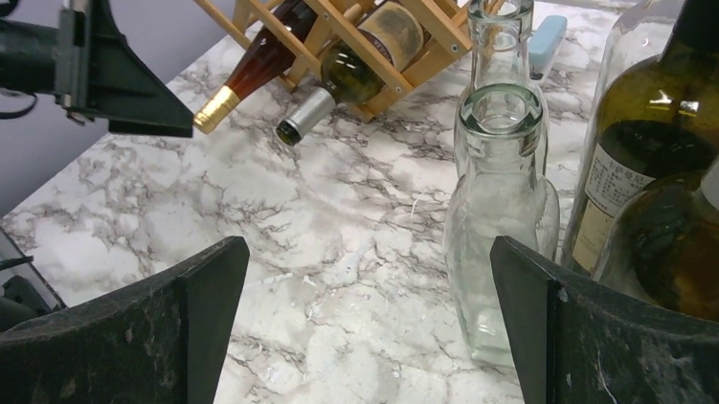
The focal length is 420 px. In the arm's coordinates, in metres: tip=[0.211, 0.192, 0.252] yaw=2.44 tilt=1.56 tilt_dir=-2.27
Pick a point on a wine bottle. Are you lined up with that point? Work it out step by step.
Wine bottle: at (694, 257)
Where the gripper would land if lowered vertically: (445, 401)
Offset right in the image: about 0.119 m
Offset up in the image: about 0.001 m
Image right, in the arm's axes = (cos(yaw), sin(yaw)) = (cos(2.44), sin(2.44)) = (-0.764, 0.645)
Image up, in the arm's axes = (-sin(yaw), cos(yaw)) = (-0.645, -0.764)
Move = offset right * image right + offset up * image up = 0.119 * (-0.764, 0.645) + 0.001 * (-0.645, -0.764) = (-0.092, 0.076) m
Goal = tip + move = (0.211, 0.192) + (-0.092, 0.076) = (0.119, 0.268) m
Distance to move = sqrt((-0.092)^2 + 0.076^2) = 0.119 m
Lined up (within 0.02 m)? 0.119 >= 0.02, so no
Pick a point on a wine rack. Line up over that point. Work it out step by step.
Wine rack: at (446, 19)
Where the gripper would land if lowered vertically: (445, 401)
Offset right in the image: about 0.044 m
Offset up in the image: about 0.241 m
Image right, in the arm's axes = (cos(yaw), sin(yaw)) = (cos(2.44), sin(2.44)) = (-0.764, 0.645)
Image up, in the arm's axes = (-sin(yaw), cos(yaw)) = (-0.645, -0.764)
Move = offset right * image right + offset up * image up = 0.044 * (-0.764, 0.645) + 0.241 * (-0.645, -0.764) = (-0.189, -0.156) m
Goal = tip + move = (0.211, 0.192) + (-0.189, -0.156) = (0.022, 0.036) m
Distance to move = sqrt((-0.189)^2 + (-0.156)^2) = 0.245 m
Lined up before the move (within 0.02 m)? 0.245 >= 0.02, so no
